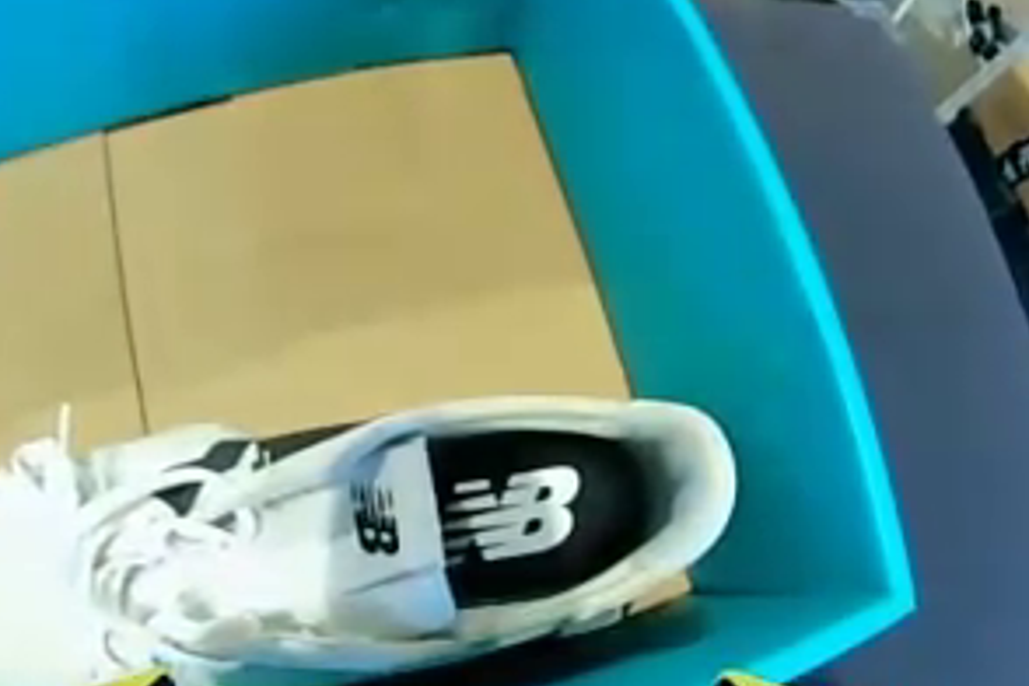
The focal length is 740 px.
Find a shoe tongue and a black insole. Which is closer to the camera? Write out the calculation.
Shoe tongue: pixel (348, 544), depth ≈ 19.1 cm
Black insole: pixel (544, 509), depth ≈ 26.3 cm
Depths: 19.1 < 26.3
Answer: shoe tongue
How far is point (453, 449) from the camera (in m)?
0.253
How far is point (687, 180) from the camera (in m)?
0.240
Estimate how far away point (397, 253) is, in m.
0.324
